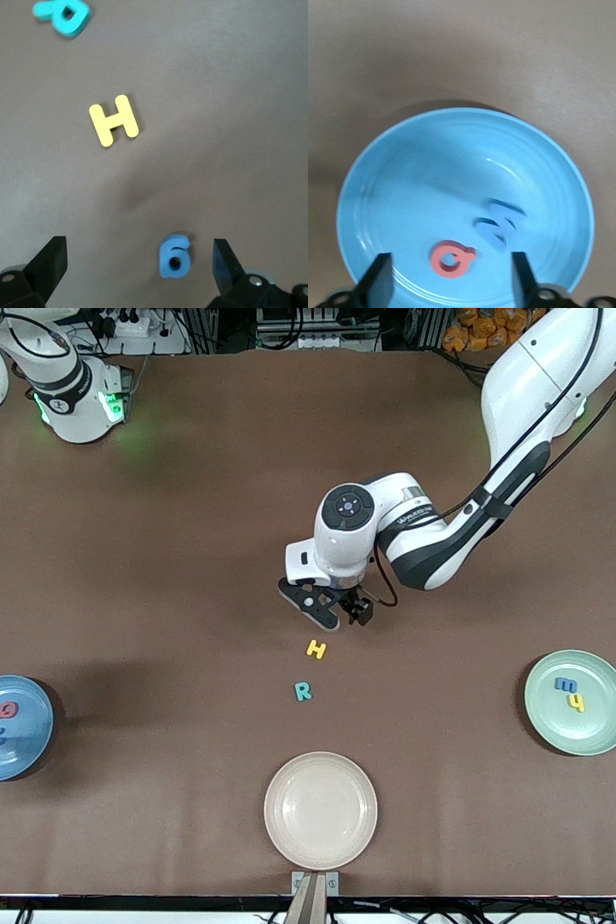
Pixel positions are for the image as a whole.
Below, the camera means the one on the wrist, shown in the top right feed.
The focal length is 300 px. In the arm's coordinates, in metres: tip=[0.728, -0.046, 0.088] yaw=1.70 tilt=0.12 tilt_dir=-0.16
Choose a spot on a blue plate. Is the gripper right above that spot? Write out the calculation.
Blue plate: at (393, 191)
Spot straight below the gripper: (460, 203)
Gap right in the image ≈ -0.054 m
Gap up in the image ≈ 0.011 m
Image right, in the arm's axes = (cos(yaw), sin(yaw)) = (cos(1.70), sin(1.70)) = (-0.129, 0.992)
Image up, in the arm's axes = (-sin(yaw), cos(yaw)) = (-0.992, -0.129)
Move = gap right · image right + gap up · image up = -0.054 · (-0.129, 0.992) + 0.011 · (-0.992, -0.129) = (-0.004, -0.055) m
Goal = tip + move = (0.728, -0.046) + (-0.004, -0.055) = (0.724, -0.101) m
Distance to move = √((-0.004)² + (-0.055)²) = 0.055 m
Lined up (within 0.02 m)? 0.055 ≥ 0.02, so no
